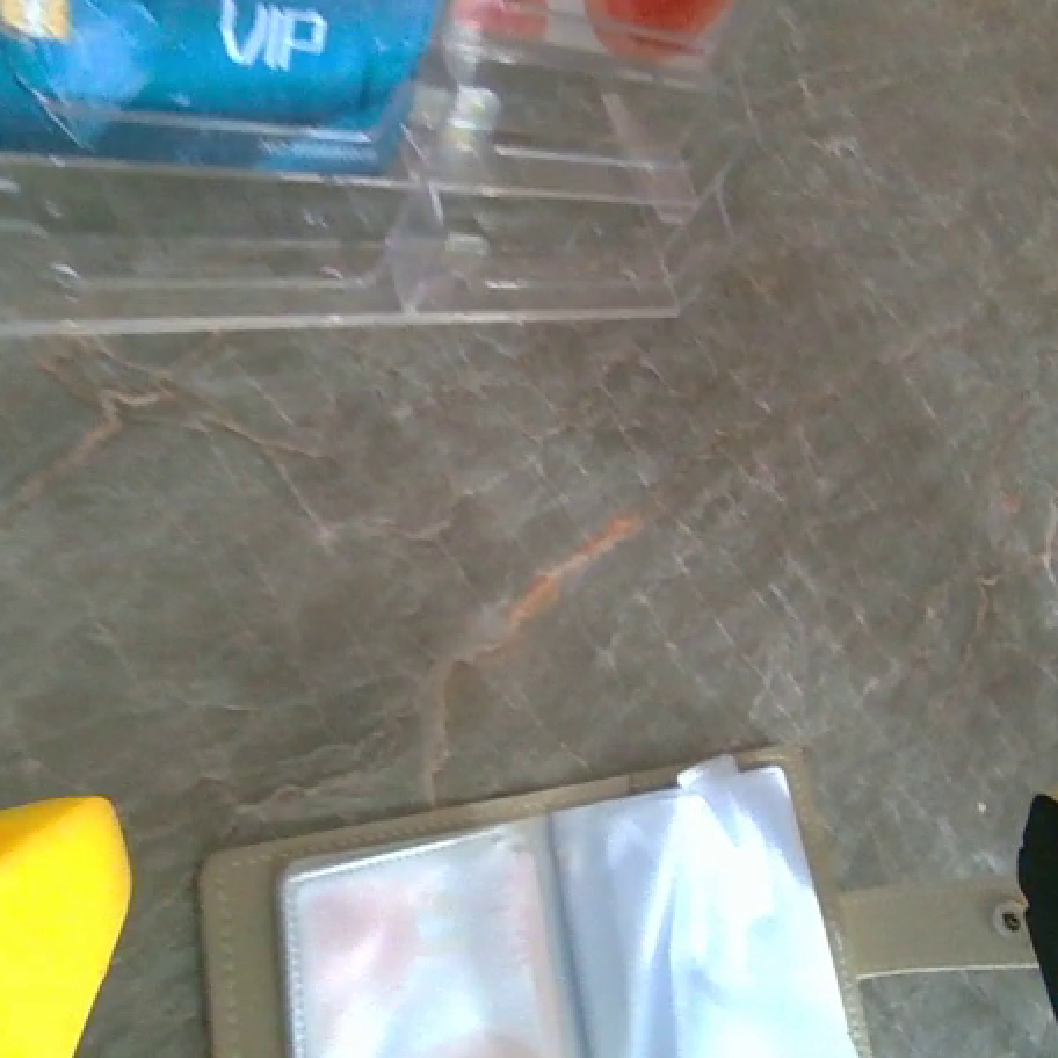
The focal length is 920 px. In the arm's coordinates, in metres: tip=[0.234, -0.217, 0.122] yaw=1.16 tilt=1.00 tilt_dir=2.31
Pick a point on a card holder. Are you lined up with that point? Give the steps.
Card holder: at (520, 931)
Going straight down, the gripper lands at: (277, 875)
Offset right in the picture ≈ 0.052 m
Offset up in the picture ≈ -0.010 m
Picture right, in the arm's axes = (cos(yaw), sin(yaw)) = (cos(1.16), sin(1.16)) = (0.399, 0.917)
Picture up, in the arm's axes = (-sin(yaw), cos(yaw)) = (-0.917, 0.399)
Move = offset right × picture right + offset up × picture up = 0.052 × (0.399, 0.917) + (-0.010) × (-0.917, 0.399) = (0.030, 0.044) m
New position = tip + move = (0.234, -0.217) + (0.030, 0.044) = (0.264, -0.173) m
Distance to move = √(0.030² + 0.044²) = 0.053 m
Lined up (within 0.02 m)? 0.053 ≥ 0.02, so no
